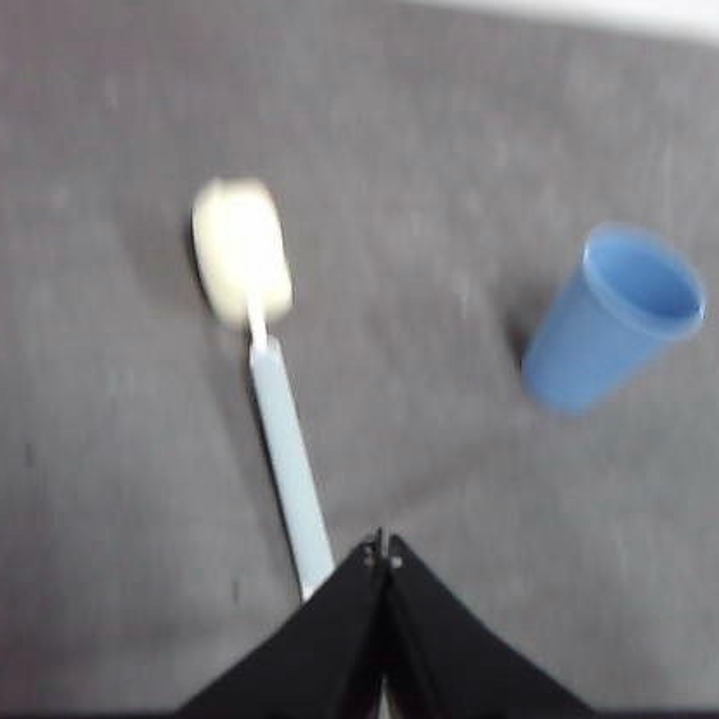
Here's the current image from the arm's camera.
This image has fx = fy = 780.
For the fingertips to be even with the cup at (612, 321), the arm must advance thirty-three centimetres.
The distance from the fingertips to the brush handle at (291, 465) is twenty-nine centimetres.
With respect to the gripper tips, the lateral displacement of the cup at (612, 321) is thirteen centimetres right.
